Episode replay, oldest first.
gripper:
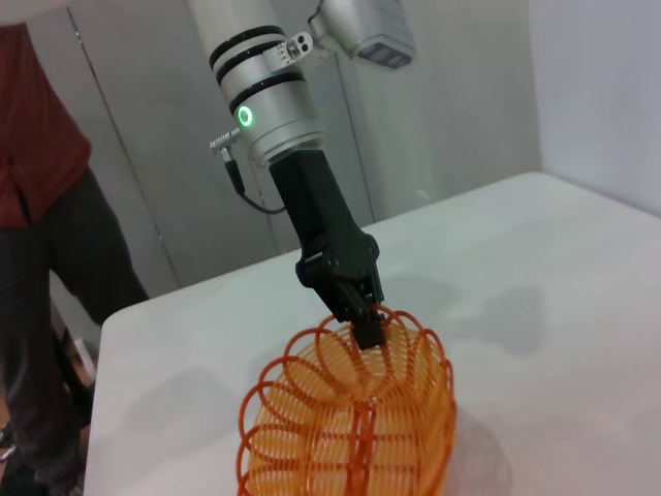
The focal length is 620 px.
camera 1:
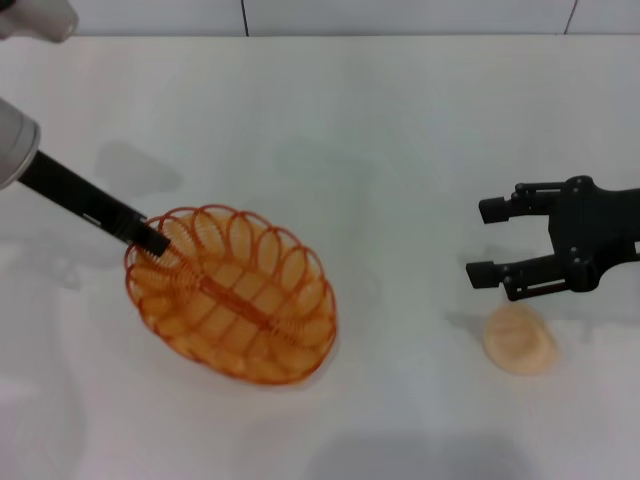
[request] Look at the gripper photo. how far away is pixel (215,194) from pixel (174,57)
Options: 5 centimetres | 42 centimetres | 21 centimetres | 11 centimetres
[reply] 42 centimetres
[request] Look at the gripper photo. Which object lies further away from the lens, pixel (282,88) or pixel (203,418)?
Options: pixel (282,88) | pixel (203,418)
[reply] pixel (203,418)
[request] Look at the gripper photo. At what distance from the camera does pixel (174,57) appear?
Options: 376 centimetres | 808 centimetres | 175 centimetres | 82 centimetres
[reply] 175 centimetres
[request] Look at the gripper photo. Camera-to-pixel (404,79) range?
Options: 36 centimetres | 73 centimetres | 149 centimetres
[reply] 149 centimetres
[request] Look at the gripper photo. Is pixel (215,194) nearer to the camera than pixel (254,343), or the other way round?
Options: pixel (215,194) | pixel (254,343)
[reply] pixel (254,343)
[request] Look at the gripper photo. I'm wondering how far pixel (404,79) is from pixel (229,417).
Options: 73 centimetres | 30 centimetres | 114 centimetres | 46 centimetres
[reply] 114 centimetres
